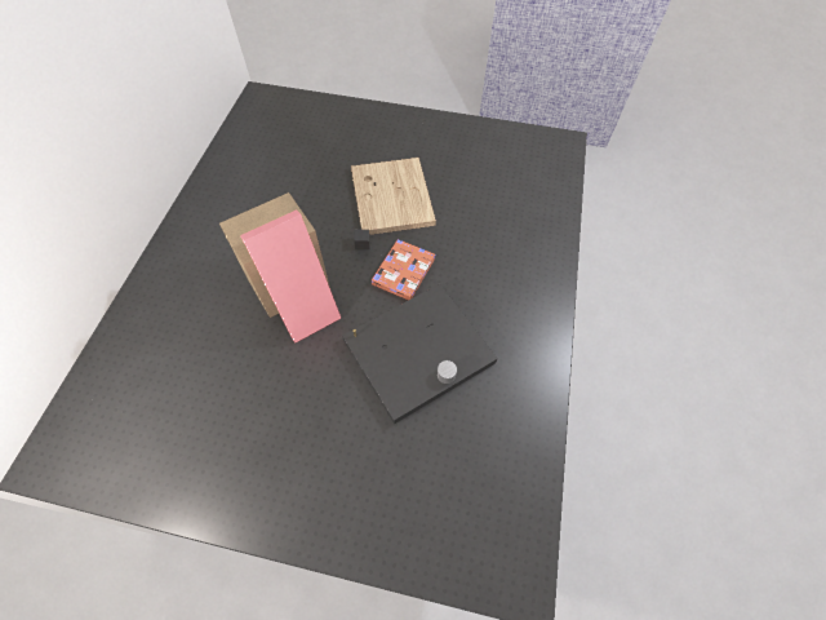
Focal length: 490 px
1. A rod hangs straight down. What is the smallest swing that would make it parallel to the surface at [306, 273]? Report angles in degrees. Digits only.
19
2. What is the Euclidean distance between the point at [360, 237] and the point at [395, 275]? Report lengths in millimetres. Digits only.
113
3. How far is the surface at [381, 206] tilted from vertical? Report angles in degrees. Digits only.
90
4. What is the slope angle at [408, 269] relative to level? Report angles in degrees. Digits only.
0
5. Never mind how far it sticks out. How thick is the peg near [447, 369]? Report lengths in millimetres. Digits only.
32
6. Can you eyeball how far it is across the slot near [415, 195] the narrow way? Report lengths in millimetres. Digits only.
22
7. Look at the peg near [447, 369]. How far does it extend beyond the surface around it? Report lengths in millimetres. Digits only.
25
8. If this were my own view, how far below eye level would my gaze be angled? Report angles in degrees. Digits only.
60
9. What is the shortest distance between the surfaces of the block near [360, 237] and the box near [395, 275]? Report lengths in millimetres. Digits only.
46
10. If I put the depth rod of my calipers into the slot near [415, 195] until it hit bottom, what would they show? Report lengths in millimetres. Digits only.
4
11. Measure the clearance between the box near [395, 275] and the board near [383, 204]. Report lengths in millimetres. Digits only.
35
